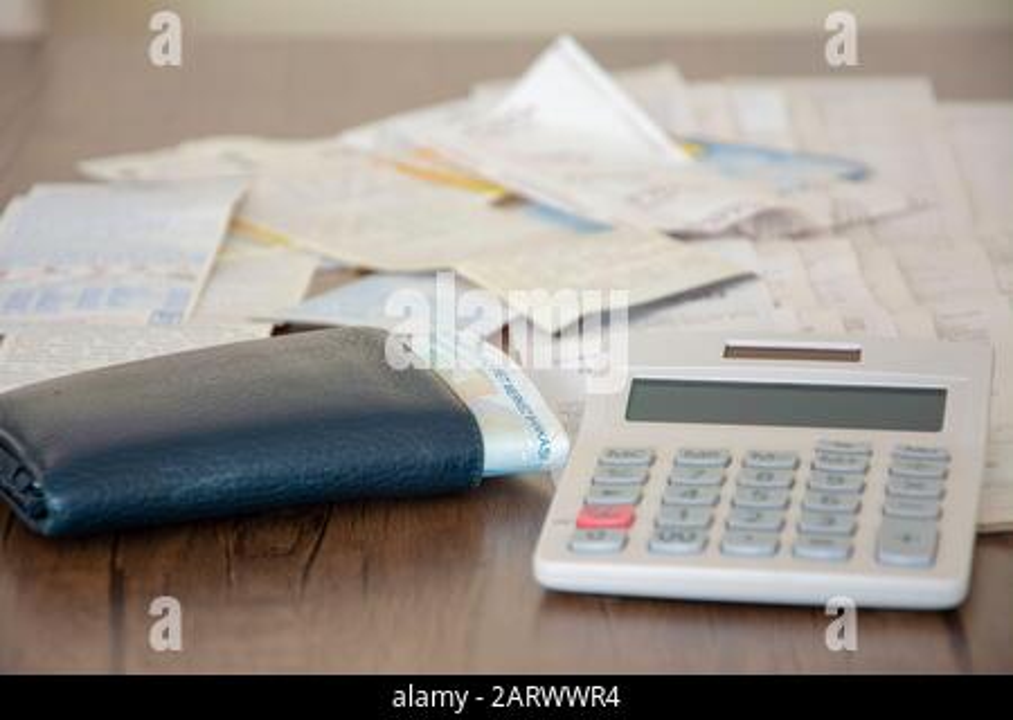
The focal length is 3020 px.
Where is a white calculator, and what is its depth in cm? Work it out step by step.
Location: (777, 473)
Endpoints: (552, 505), (984, 451)
Size in the image = sqrt((984 - 552)^2 + (505 - 451)^2) = 435 px
Physical size ≈ 11.0 cm
Depth = focal length * physical size / size in the image = 3020 * 11.0 / 435 = 76.4 cm
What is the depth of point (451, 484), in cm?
79.3
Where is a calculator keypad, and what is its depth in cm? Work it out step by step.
Location: (768, 502)
Endpoints: (584, 502), (939, 502)
Size in the image = 939 - 584 = 355 px
Physical size ≈ 8.8 cm
Depth = focal length * physical size / size in the image = 3020 * 8.8 / 355 = 74.9 cm
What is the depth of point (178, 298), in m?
0.993
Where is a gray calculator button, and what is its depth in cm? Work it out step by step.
Location: (908, 543)
Endpoints: (879, 543), (935, 543)
Size in the image = 935 - 879 = 56 px
Physical size ≈ 1.4 cm
Depth = focal length * physical size / size in the image = 3020 * 1.4 / 56 = 75.5 cm
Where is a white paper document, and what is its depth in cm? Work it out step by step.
Location: (379, 217)
Endpoints: (246, 199), (543, 230)
Size in the image = sqrt((543 - 246)^2 + (230 - 199)^2) = 299 px
Physical size ≈ 10.9 cm
Depth = focal length * physical size / size in the image = 3020 * 10.9 / 299 = 110.1 cm
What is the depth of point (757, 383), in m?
0.813
